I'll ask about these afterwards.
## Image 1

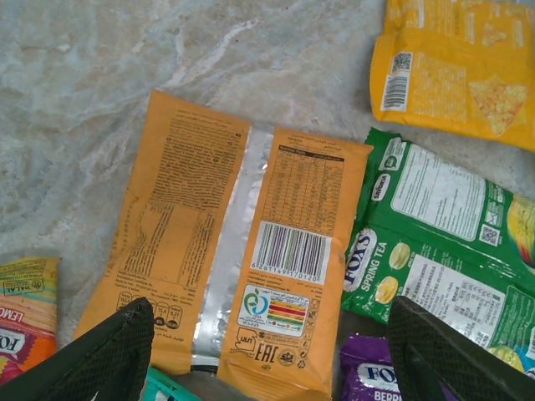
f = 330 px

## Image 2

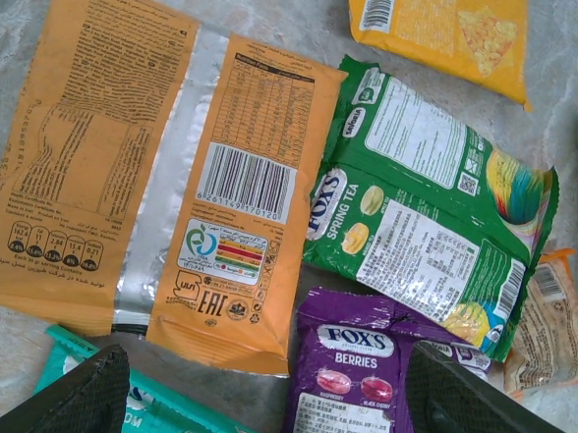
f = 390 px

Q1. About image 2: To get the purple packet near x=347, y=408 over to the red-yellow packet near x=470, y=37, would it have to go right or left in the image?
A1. Right.

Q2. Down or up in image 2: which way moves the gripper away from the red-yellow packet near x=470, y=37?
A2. Down.

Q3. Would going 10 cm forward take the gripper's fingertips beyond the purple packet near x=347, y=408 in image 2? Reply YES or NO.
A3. YES.

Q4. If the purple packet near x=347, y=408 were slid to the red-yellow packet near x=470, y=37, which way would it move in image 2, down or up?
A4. Up.

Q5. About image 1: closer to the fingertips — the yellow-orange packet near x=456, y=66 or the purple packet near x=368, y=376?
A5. The purple packet.

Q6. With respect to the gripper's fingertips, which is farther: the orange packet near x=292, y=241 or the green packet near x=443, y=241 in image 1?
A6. The green packet.

